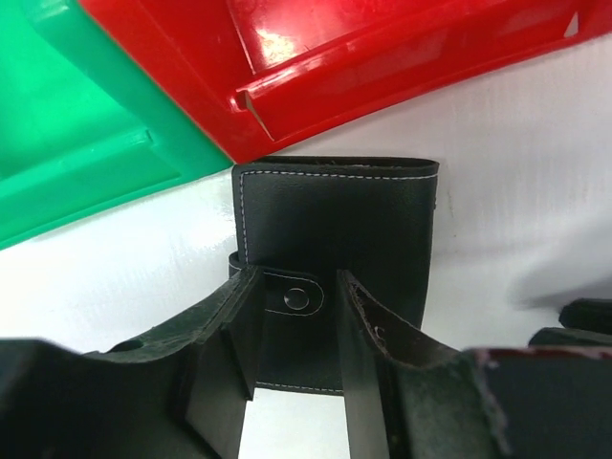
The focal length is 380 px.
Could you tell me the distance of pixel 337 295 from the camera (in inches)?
5.61

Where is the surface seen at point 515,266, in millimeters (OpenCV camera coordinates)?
(92, 16, 161)

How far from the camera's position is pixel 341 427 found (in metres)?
0.204

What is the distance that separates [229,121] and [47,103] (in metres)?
0.099

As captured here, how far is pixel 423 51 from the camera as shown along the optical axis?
101mm

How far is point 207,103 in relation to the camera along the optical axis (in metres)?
0.098

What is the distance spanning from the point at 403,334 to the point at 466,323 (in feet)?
0.356

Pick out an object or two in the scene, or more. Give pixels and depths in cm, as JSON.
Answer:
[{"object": "card holder", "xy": [335, 221], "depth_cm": 14.4}]

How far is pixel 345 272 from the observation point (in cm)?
13.5

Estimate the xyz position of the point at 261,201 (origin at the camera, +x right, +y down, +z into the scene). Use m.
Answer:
(-0.016, -0.011, 0.147)

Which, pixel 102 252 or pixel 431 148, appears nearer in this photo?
pixel 431 148

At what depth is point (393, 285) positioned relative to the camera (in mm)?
152

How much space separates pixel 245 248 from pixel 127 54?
0.090 meters

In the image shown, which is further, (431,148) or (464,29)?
(431,148)

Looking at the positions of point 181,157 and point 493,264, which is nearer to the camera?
point 181,157

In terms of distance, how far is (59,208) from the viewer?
5.41 inches

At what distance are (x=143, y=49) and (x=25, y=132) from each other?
11.6 centimetres

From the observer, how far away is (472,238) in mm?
159
